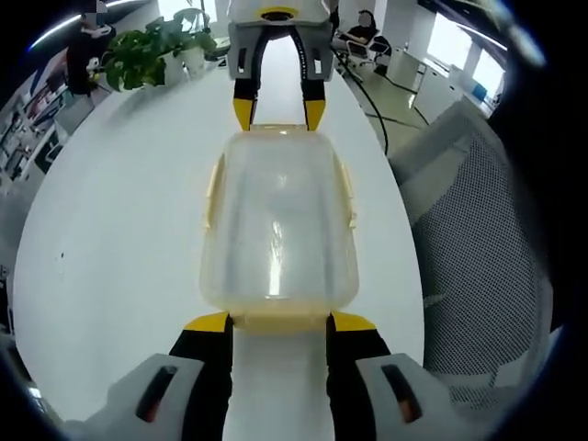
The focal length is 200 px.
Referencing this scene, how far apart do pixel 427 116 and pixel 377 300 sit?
278.3 cm

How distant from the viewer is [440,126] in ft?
0.630

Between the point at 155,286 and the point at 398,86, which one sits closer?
the point at 155,286

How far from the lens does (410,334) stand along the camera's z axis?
16.0 cm

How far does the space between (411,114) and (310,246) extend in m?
2.646

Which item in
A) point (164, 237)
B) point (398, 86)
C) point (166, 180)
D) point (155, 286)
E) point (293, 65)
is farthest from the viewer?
point (398, 86)

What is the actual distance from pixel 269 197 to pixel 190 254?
111mm

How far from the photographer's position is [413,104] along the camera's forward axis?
197.9 centimetres

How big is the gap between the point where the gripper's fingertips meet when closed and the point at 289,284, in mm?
36

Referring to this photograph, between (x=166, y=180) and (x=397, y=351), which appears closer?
(x=397, y=351)

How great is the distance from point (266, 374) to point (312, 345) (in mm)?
54

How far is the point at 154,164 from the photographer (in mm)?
266

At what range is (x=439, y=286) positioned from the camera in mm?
192

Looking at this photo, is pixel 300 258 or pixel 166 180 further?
pixel 166 180

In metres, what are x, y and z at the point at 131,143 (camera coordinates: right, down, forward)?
(-0.354, -0.176, 0.302)

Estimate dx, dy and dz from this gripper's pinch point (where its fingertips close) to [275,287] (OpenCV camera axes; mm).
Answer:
(-10, 4, 34)

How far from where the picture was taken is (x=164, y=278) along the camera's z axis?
0.183 meters

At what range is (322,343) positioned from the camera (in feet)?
0.530

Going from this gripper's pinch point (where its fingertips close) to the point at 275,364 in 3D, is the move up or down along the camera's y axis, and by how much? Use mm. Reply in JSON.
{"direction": "down", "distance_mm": 86}

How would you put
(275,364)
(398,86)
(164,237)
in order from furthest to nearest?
(398,86) → (164,237) → (275,364)

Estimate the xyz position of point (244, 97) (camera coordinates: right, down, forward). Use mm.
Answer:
(-46, -128, 167)

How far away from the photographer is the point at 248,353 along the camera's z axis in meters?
0.154

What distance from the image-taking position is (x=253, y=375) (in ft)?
0.468

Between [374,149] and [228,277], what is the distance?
0.295 m

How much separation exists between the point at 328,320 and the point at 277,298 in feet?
0.203

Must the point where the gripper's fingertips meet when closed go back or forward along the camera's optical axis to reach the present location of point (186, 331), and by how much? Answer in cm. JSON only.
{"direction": "back", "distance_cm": 4.8}

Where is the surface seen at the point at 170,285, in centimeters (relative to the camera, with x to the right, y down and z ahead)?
(-13.3, 7.1, 18.0)
